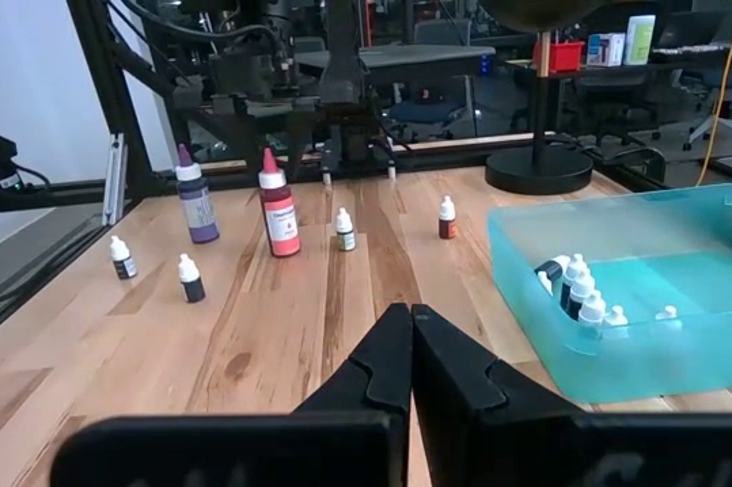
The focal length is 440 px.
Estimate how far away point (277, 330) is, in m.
0.382
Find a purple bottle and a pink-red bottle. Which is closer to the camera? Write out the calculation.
Purple bottle: at (193, 190), depth ≈ 53.0 cm
Pink-red bottle: at (277, 205), depth ≈ 47.9 cm
Compare the depths: 47.9 < 53.0
Closer to the camera: pink-red bottle
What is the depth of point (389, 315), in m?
0.097
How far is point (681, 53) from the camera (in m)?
2.049
